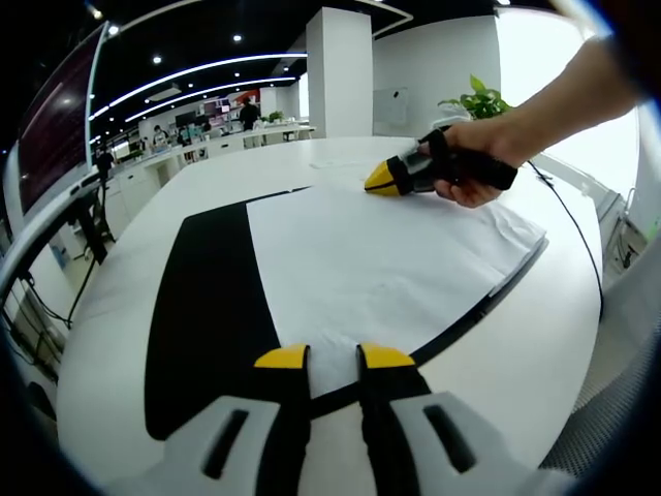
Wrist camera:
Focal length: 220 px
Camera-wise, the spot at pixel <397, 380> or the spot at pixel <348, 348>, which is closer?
The spot at pixel <397, 380>.
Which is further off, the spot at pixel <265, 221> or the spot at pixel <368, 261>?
The spot at pixel <265, 221>.
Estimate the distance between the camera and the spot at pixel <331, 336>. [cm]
13.0 cm.
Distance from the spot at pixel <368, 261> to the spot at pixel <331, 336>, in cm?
7.8 cm.
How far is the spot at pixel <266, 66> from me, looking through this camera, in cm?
442.2 cm.
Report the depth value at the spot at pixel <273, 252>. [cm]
20.8 cm.
